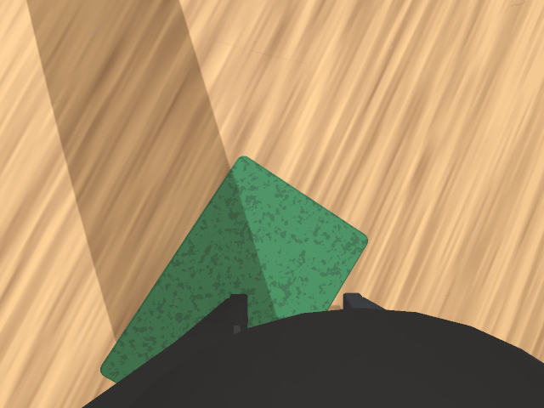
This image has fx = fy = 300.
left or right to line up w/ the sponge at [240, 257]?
left
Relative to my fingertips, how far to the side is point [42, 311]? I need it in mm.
left: 129 mm
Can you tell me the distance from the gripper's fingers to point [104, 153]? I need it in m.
about 0.128 m
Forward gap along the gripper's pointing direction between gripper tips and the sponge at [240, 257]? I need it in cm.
about 0.6 cm
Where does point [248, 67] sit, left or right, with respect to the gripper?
left
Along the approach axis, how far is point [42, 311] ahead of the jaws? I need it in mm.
about 28 mm
